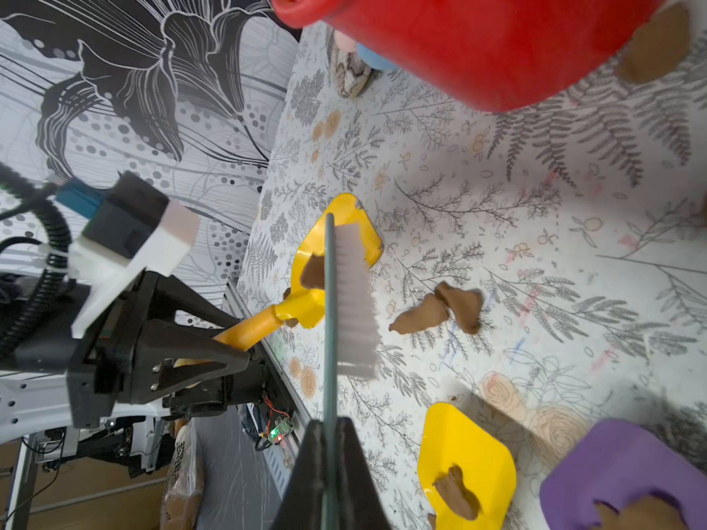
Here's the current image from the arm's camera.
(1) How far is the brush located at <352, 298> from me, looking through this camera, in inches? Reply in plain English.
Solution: The brush located at <352, 298> lies at roughly 4.7 in from the camera.
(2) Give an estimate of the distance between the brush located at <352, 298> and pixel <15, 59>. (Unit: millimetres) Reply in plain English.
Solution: The actual distance between the brush located at <352, 298> and pixel <15, 59> is close to 669 mm.
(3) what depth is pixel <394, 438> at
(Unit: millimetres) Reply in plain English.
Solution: The distance from the camera to pixel <394, 438> is 290 mm.
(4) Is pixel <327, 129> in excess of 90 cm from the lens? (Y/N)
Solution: N.
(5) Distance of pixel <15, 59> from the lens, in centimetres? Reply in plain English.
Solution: From the lens, pixel <15, 59> is about 41.3 cm away.
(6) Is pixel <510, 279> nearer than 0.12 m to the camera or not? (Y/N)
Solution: N.
